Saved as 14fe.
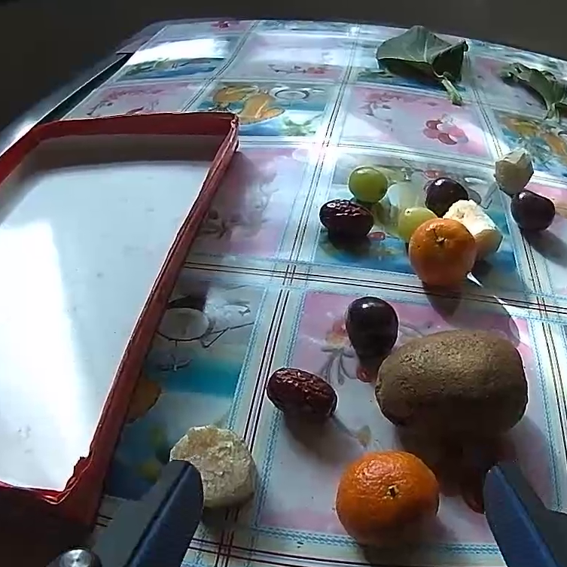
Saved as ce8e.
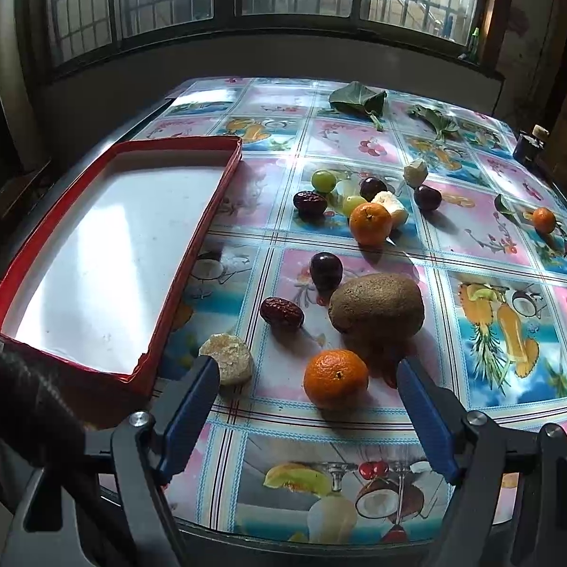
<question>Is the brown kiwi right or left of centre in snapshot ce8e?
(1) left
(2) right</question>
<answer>(2)</answer>
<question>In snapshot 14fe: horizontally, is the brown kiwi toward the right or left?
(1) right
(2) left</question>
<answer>(1)</answer>
